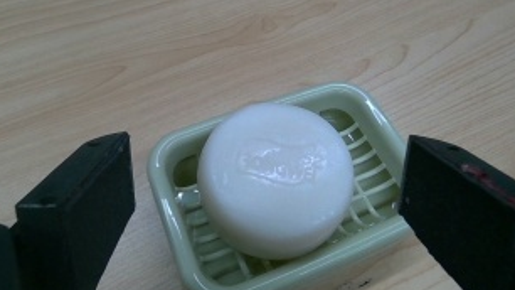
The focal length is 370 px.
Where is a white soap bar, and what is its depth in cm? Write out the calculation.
Location: (276, 179)
Opposite edges: (197, 181), (352, 181)
Apparent size = 352 - 197 = 155 px
Physical size: about 6.2 cm
Distance from the camera = focal length * physical size / apparent size = 370 * 6.2 / 155 = 14.8 cm
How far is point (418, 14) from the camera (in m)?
0.27
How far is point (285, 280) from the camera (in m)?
0.14
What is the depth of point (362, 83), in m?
0.24
